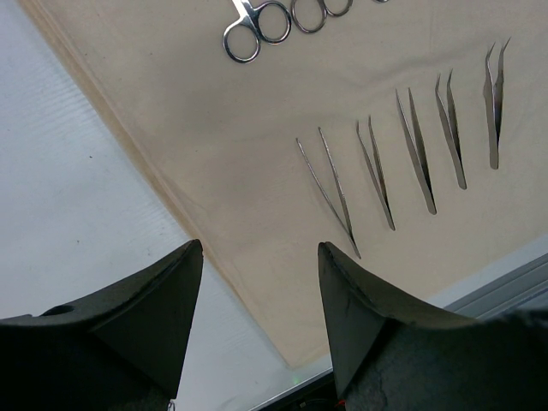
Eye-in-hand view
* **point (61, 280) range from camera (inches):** 11
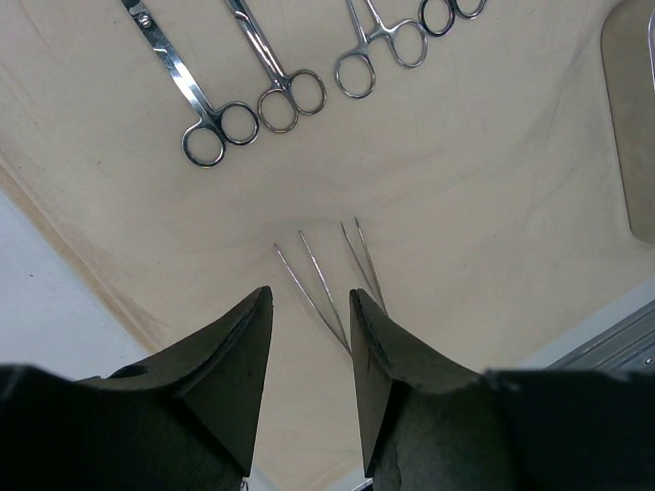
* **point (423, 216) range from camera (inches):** 13
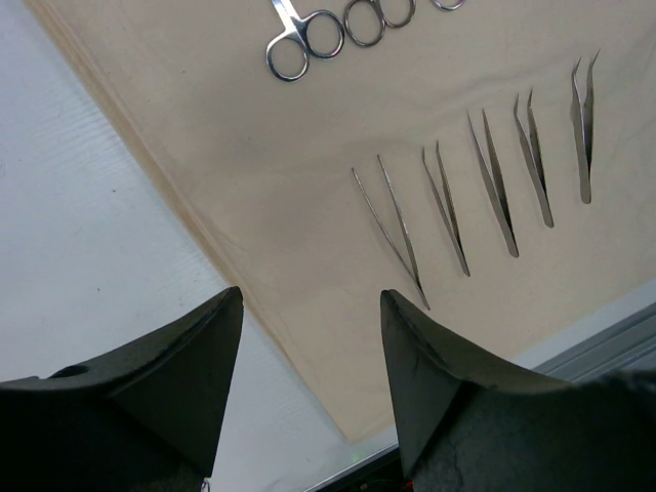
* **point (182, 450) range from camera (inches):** 4
